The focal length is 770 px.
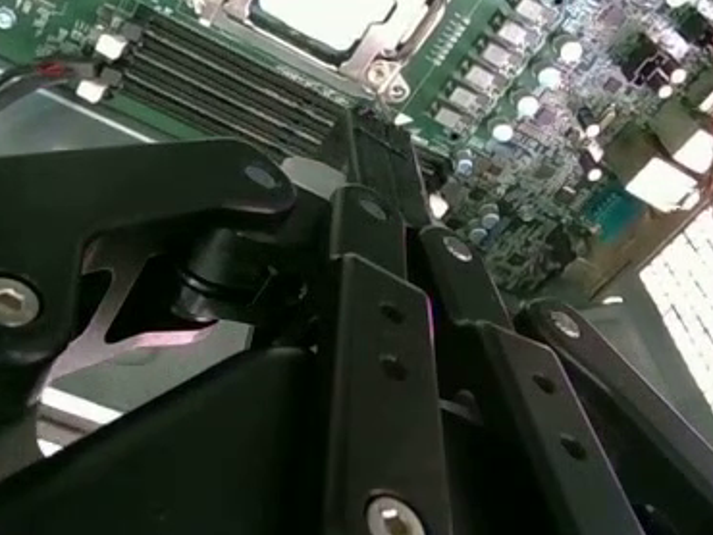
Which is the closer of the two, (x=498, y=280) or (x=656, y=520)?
(x=656, y=520)

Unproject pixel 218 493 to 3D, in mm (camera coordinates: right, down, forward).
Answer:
(-13, 20, 70)

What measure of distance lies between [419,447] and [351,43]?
22.4cm

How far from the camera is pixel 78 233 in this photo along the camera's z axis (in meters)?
0.085

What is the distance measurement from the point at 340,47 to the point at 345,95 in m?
0.024

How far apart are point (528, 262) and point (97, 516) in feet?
1.023

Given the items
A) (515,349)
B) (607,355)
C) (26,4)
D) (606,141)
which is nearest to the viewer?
(515,349)

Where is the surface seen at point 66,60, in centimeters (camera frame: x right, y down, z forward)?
(-10.6, -7.5, 26.6)

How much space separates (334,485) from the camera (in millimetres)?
69

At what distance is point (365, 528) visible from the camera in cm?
6.6

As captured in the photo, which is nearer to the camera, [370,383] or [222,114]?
[370,383]

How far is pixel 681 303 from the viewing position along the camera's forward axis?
0.292 m

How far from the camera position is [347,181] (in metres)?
0.139

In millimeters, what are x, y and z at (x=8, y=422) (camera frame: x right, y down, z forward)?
(-34, 15, 74)

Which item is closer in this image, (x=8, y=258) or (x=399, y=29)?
(x=8, y=258)

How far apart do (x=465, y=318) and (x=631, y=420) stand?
2.7 cm

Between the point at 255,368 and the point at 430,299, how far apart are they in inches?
1.64

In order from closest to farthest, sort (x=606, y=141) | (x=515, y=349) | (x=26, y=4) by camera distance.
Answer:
(x=515, y=349), (x=26, y=4), (x=606, y=141)

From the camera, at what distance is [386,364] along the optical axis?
0.089 meters

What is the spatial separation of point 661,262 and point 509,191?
66 millimetres

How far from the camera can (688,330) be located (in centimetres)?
28.4

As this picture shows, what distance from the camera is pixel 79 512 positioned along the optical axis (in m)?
0.061

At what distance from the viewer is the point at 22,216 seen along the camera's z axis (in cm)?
8.2
